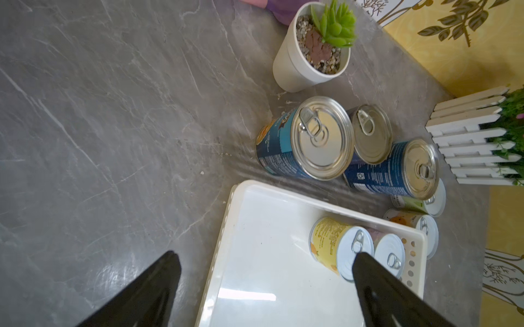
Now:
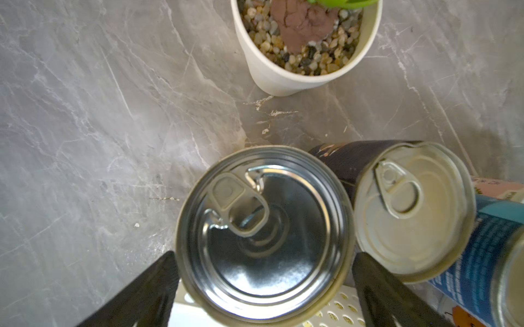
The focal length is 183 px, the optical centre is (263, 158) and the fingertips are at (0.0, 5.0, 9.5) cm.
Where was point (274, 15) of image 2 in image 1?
[307, 45]
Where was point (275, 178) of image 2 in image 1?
[322, 112]
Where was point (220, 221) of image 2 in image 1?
[304, 129]
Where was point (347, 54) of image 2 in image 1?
[336, 68]
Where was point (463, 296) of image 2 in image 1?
[392, 180]
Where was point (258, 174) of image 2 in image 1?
[316, 109]
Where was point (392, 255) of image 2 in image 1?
[365, 153]
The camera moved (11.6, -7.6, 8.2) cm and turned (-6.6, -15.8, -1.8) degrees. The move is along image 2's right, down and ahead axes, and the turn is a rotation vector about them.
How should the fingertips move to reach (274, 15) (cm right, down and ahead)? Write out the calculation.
Same point in image 1: (307, 45)
Lens distortion: small
Without the rotation = (307, 45) rotated by (6.6, 15.8, 1.8) degrees = (378, -1)
Disparity in x = 378 - 274 = 104 px
Pixels from centre = 378 - 263 = 115 px
Depth = (focal length × move right - pixels from centre × move ahead) / disparity = (183 × 11.6 - 115 × 8.2) / 104 = (2122.8 - 943) / 104 = 1179.8 / 104 = 11.3 cm
Right of the camera ≈ 0.7 cm
Down from the camera ≈ -8.3 cm
Offset = (right, down, depth) - fingertips = (0.7, -8.3, 11.3) - (0.0, 5.0, 9.5) = (0.7, -13.3, 1.8) cm
Between the fingers? no
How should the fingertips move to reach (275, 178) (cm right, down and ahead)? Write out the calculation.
Same point in image 1: (322, 112)
Lens distortion: small
Without the rotation = (322, 112) rotated by (6.6, 15.8, 1.8) degrees = (391, 83)
Disparity in x = 391 - 275 = 116 px
Pixels from centre = 391 - 263 = 128 px
Depth = (focal length × move right - pixels from centre × move ahead) / disparity = (183 × 11.6 - 128 × 8.2) / 116 = (2122.8 - 1049.6) / 116 = 1073.2 / 116 = 9.3 cm
Right of the camera = (x - centre x) × depth / focal length = (275 - 263) × 9.3 / 183 = 0.6 cm
Down from the camera = (y - centre y) × depth / focal length = (178 - 158) × 9.3 / 183 = 1.0 cm
Offset = (right, down, depth) - fingertips = (0.6, 1.0, 9.3) - (0.0, 5.0, 9.5) = (0.6, -4.0, -0.2) cm
Between the fingers? no
